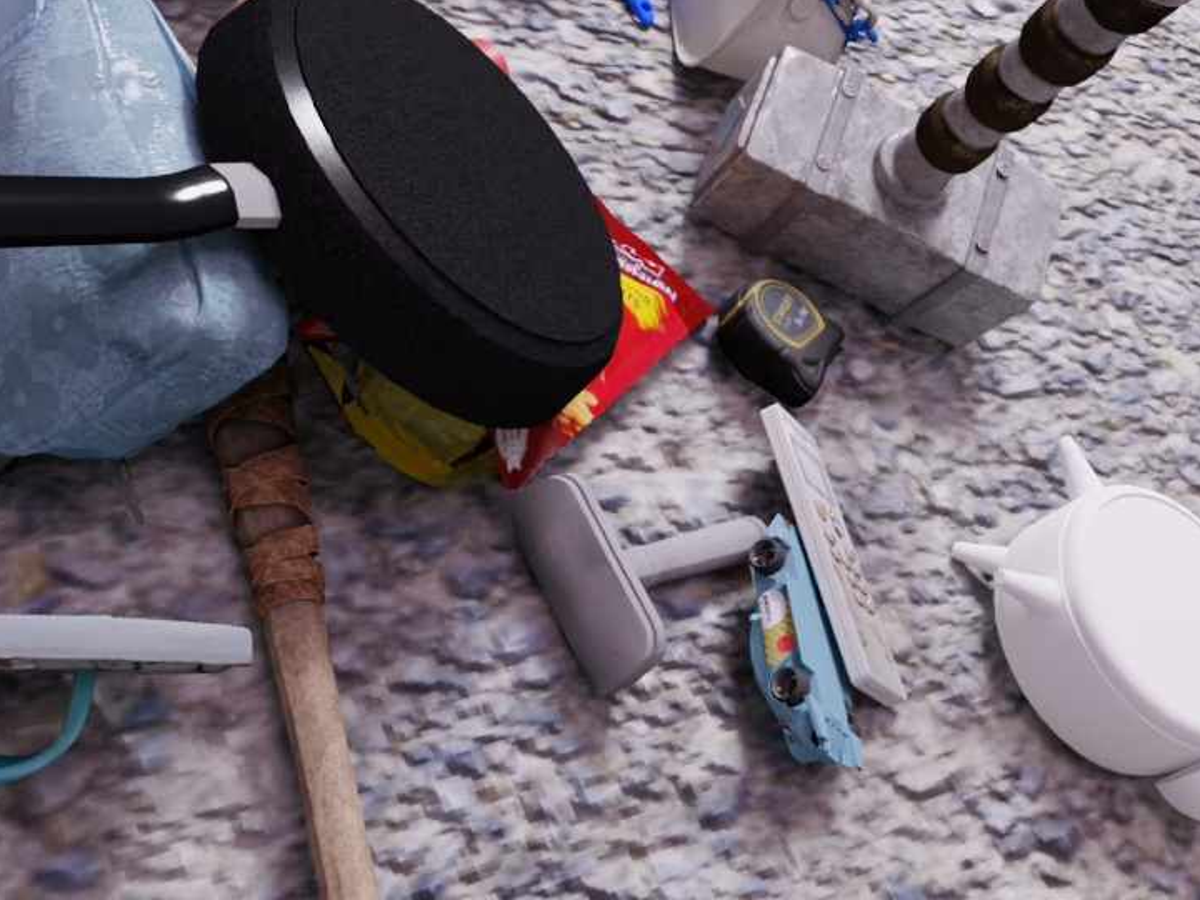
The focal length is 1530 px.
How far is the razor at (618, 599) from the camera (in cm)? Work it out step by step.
Opposite edges: (514, 533), (764, 533)
Physical span parallel to the image plane ≈ 10.7 cm
Span in pixels = 764 - 514 = 250 px
Depth = focal length × physical span / span in pixels = 1530 × 10.7 / 250 = 65.5 cm
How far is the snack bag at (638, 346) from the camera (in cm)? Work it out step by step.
Opposite edges: (351, 429), (700, 294)
Physical span parallel to the image plane ≈ 17.3 cm
Span in pixels = √((700 - 351)² + (429 - 294)²) = 374 px
Depth = focal length × physical span / span in pixels = 1530 × 17.3 / 374 = 70.8 cm
